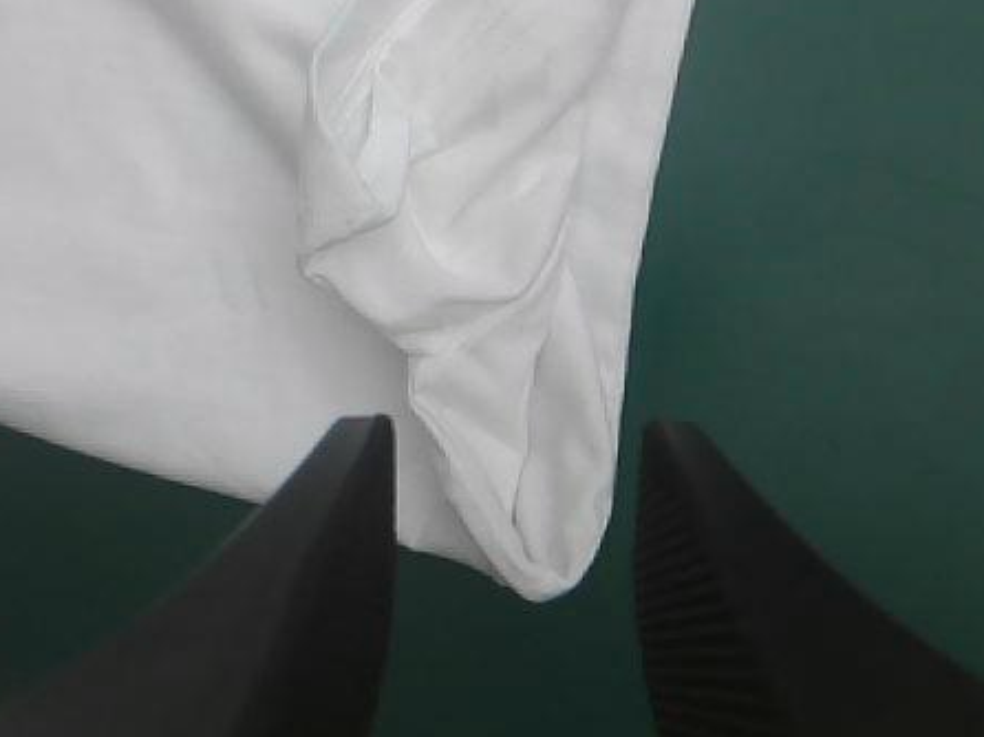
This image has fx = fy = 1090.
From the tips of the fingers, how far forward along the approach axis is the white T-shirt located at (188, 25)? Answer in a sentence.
Projected onto the approach axis, the distance from the fingertips to the white T-shirt located at (188, 25) comes to 0.178 metres.
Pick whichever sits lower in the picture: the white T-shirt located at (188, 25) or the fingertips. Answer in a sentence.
The fingertips are lower in the picture.
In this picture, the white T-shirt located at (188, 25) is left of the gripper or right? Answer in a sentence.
With respect to the fingers, the white T-shirt located at (188, 25) is located on the left.
